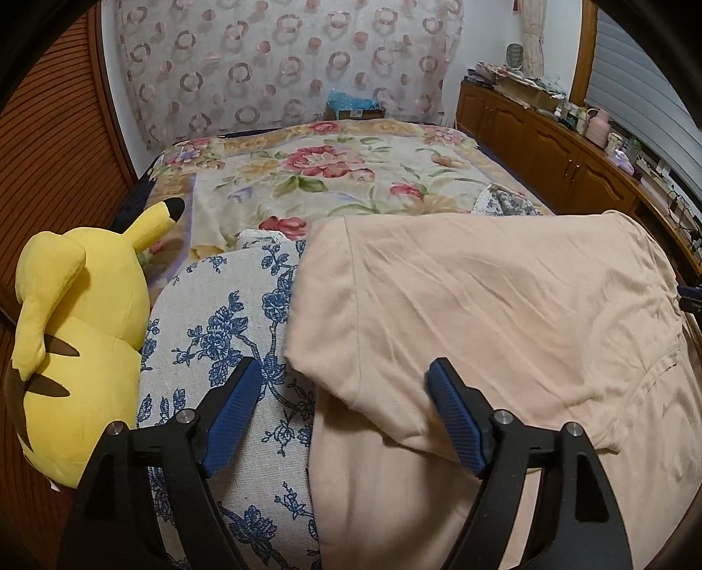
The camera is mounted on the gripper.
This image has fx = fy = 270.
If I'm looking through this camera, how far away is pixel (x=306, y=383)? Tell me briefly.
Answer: 11.2 centimeters from the camera.
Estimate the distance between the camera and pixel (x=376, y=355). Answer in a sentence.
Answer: Pixel (x=376, y=355) sits about 11.0 centimeters away.
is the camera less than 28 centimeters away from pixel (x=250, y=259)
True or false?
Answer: true
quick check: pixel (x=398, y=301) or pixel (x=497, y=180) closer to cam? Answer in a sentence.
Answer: Pixel (x=398, y=301) is nearer.
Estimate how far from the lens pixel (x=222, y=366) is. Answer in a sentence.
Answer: Pixel (x=222, y=366) sits about 11.4 centimeters away.
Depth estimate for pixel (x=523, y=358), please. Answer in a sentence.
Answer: The depth is 11.3 centimeters.
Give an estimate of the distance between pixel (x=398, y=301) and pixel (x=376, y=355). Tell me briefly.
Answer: Somewhere around 3.0 centimeters.
